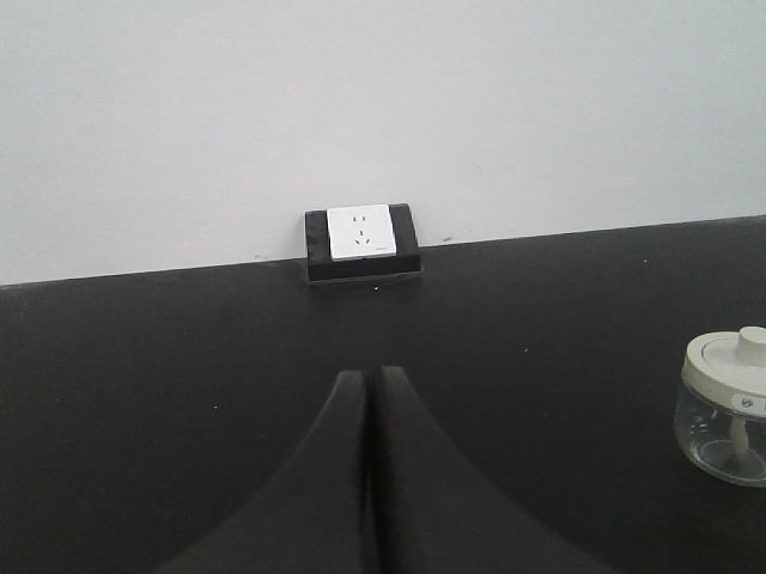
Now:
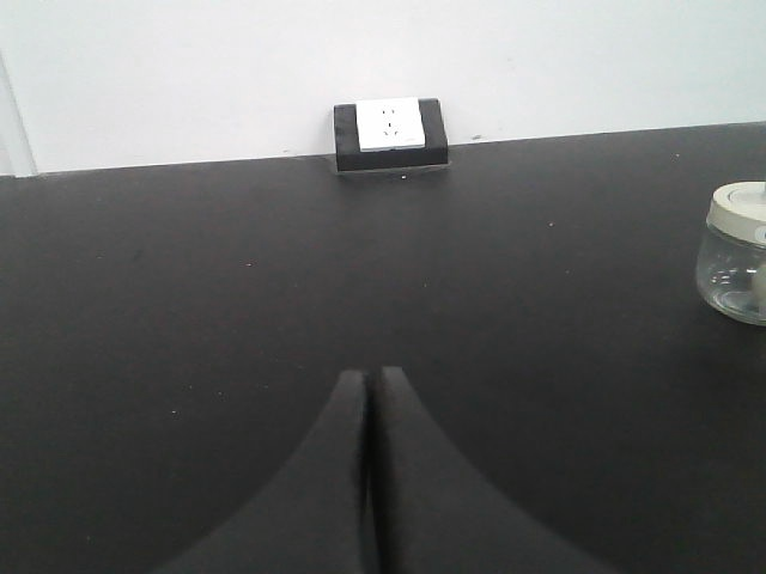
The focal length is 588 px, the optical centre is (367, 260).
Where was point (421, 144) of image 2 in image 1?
[393, 252]
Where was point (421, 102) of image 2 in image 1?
[392, 208]
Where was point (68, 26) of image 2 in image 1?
[33, 142]
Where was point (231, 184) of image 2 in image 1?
[199, 298]
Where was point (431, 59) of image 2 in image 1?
[400, 166]
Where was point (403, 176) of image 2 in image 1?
[376, 287]
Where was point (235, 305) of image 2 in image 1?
[197, 464]
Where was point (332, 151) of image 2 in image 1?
[303, 256]
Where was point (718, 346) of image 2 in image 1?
[702, 512]
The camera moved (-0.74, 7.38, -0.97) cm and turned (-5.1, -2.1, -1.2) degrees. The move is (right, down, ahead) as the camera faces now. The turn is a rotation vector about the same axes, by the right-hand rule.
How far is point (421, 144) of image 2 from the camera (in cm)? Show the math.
Same point in image 1: (393, 252)
Lens distortion: small
With the camera's turn undone = (393, 252) rotated by (5.1, 2.1, 1.2) degrees = (416, 200)
Disparity in y = 200 - 144 = 56 px
Pixels from centre = 200 - 260 = -60 px
Depth = (focal length × move down - pixels from centre × move ahead) / disparity = (588 × 7.38 - (-60) × (-0.97)) / 56 = (4339.44 - 58.2) / 56 = 4281.24 / 56 = 76.5 cm
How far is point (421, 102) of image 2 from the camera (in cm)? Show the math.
Same point in image 1: (392, 208)
Lens distortion: small
With the camera's turn undone = (392, 208) rotated by (5.1, 2.1, 1.2) degrees = (416, 155)
Disparity in y = 155 - 102 = 53 px
Pixels from centre = 155 - 260 = -105 px
Depth = (focal length × move down - pixels from centre × move ahead) / disparity = (588 × 7.38 - (-105) × (-0.97)) / 53 = (4339.44 - 101.85) / 53 = 4237.59 / 53 = 80.0 cm
